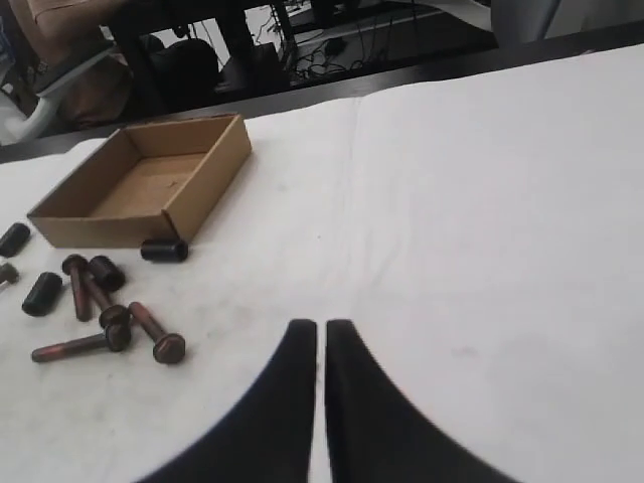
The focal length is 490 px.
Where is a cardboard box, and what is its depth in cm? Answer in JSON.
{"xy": [155, 180], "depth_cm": 50.5}
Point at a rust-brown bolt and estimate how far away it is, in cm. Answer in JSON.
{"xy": [168, 351], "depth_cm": 30.5}
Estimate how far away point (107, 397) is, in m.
0.301
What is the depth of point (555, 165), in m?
0.371
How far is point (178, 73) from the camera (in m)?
1.658
